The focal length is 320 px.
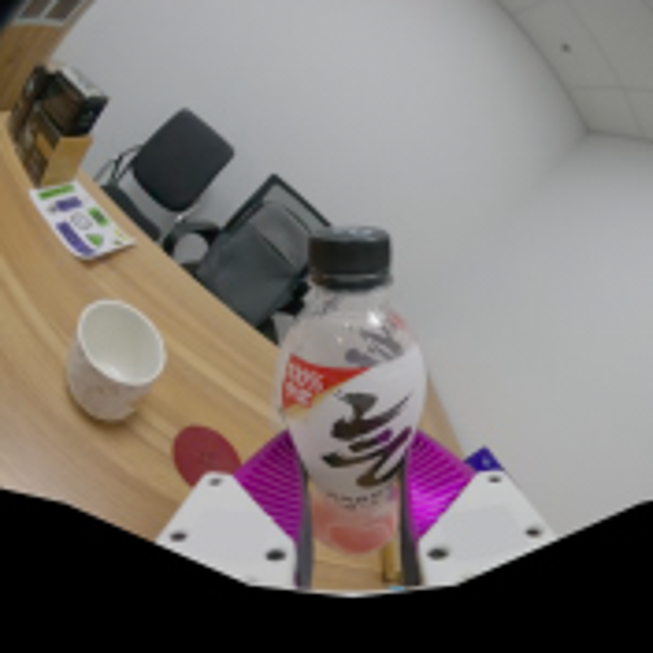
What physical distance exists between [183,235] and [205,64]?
1.010 meters

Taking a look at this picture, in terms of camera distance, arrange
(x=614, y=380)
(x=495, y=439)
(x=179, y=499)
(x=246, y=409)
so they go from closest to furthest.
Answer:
(x=179, y=499)
(x=246, y=409)
(x=614, y=380)
(x=495, y=439)

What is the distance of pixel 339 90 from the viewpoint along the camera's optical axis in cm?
125.5

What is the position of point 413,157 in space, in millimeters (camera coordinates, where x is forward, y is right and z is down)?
(1430, 428, -844)

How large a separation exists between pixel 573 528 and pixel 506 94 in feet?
6.597

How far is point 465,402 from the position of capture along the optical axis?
1.145m

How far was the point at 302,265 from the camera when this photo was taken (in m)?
1.139

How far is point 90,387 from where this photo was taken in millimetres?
210

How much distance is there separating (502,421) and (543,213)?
1134mm

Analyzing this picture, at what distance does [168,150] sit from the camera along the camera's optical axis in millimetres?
1118

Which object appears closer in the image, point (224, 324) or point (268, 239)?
point (224, 324)

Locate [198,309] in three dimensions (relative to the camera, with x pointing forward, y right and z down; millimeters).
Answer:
(506, -211, -25)

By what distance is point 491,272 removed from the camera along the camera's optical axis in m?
1.452

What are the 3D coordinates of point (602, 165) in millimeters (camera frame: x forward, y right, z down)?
(1090, 1493, -856)

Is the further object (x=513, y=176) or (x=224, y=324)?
(x=513, y=176)

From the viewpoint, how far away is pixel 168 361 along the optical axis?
15.06 inches

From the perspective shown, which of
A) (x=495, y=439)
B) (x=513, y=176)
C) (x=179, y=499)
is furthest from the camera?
(x=513, y=176)

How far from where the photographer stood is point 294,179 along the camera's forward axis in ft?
4.800

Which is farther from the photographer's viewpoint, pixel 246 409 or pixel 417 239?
pixel 417 239

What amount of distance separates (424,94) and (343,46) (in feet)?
1.600

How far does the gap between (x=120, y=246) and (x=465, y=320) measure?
1395mm

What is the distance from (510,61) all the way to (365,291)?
6.773ft

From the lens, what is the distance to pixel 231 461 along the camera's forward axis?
0.349m
